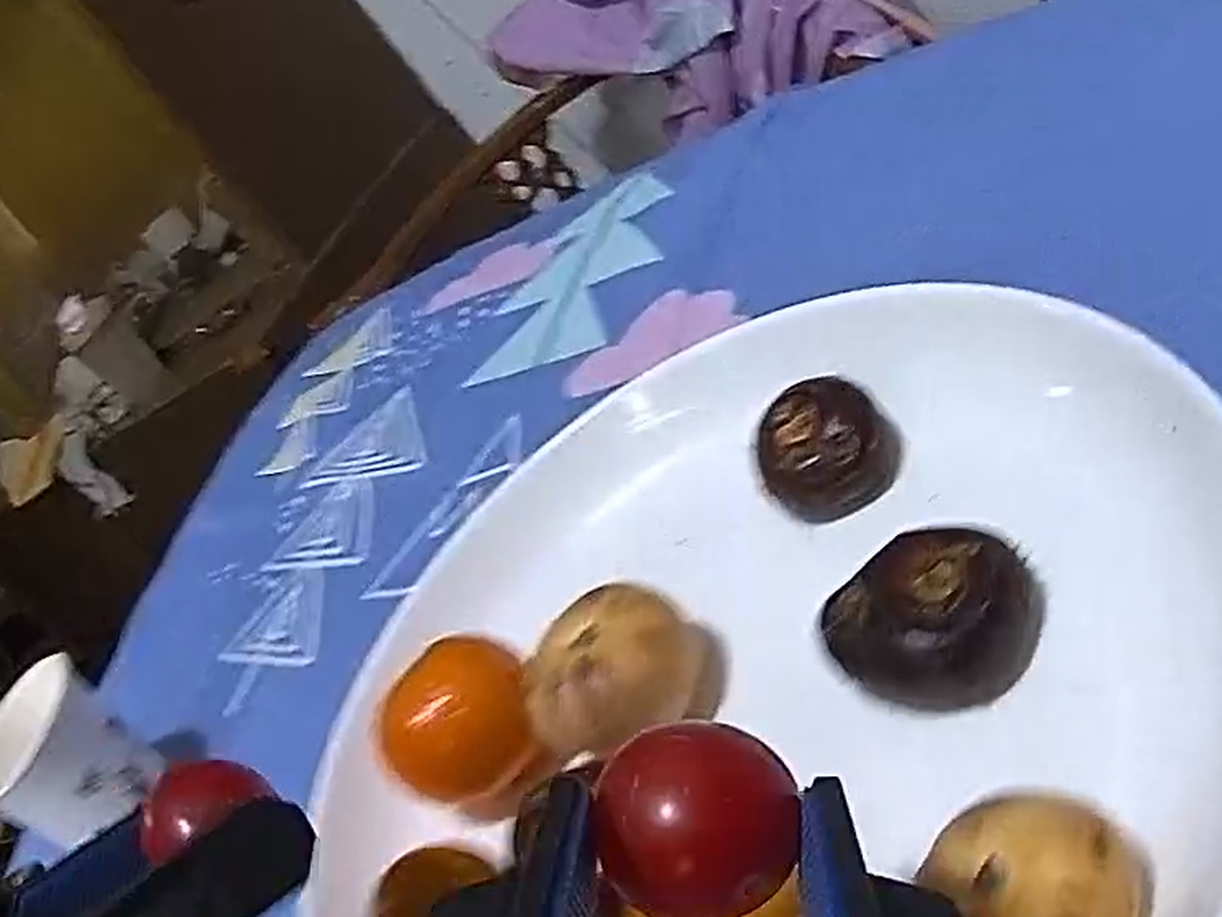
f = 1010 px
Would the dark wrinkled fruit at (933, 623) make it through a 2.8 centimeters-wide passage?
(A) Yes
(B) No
B
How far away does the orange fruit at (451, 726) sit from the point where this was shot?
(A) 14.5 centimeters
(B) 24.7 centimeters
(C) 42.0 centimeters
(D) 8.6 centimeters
B
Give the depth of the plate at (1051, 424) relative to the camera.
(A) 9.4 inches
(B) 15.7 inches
A
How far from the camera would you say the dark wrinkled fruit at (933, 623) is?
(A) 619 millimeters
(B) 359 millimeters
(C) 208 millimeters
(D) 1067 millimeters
C
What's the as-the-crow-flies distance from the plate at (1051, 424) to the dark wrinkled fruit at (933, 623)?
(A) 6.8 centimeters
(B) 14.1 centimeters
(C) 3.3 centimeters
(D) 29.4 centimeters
A
